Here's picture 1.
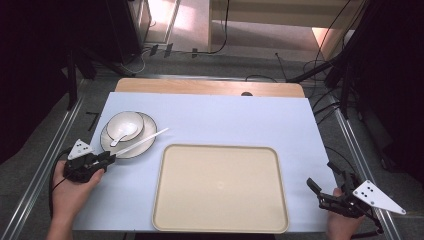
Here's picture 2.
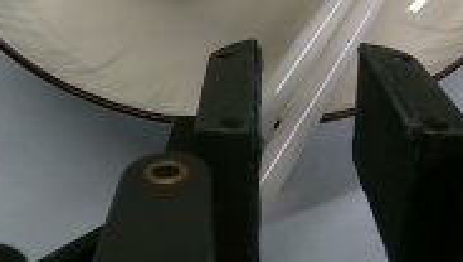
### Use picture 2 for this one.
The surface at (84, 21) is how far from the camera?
About 0.162 meters.

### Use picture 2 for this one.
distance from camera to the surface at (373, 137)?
About 0.091 meters.

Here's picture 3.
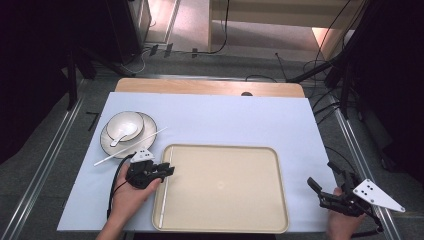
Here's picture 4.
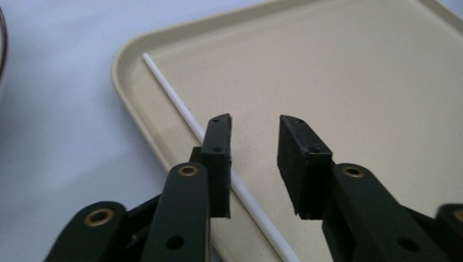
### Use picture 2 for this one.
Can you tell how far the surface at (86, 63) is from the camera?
About 0.148 meters.

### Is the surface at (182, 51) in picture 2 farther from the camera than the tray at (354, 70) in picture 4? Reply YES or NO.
NO.

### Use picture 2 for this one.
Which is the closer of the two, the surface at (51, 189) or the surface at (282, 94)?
The surface at (282, 94).

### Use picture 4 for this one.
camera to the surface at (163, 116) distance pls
About 0.130 meters.

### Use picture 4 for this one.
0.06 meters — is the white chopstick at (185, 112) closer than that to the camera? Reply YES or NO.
NO.

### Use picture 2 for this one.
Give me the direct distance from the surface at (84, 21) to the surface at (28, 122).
About 0.033 meters.

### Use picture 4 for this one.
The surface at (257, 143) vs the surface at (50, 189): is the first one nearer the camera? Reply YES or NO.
NO.

